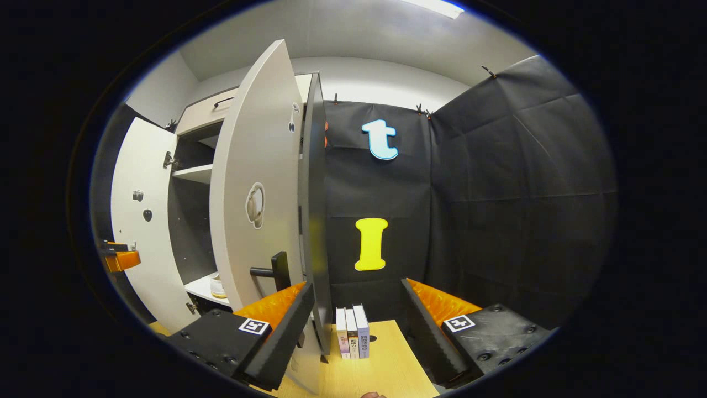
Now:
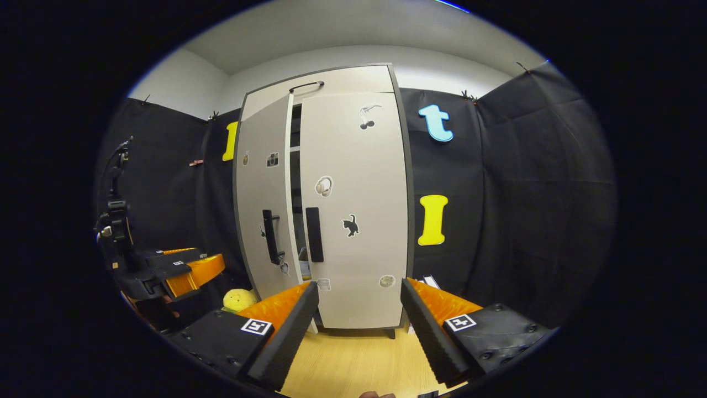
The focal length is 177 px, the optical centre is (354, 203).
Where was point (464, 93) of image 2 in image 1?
[418, 107]
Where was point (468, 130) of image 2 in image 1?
[417, 146]
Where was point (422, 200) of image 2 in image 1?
[357, 223]
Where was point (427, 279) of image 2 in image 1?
[357, 308]
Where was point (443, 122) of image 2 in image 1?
[389, 138]
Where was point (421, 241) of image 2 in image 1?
[358, 266]
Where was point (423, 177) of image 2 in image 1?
[360, 198]
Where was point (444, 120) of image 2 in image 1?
[389, 136]
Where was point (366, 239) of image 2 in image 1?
hidden
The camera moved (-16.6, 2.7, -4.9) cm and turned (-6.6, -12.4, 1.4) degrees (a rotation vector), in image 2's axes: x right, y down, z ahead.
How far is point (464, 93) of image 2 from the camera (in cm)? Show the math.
Same point in image 1: (418, 107)
Lens distortion: too large to triangulate
Depth: about 87.9 cm
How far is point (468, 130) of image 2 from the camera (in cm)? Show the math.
Same point in image 1: (417, 146)
Lens distortion: too large to triangulate
Depth: about 88.5 cm
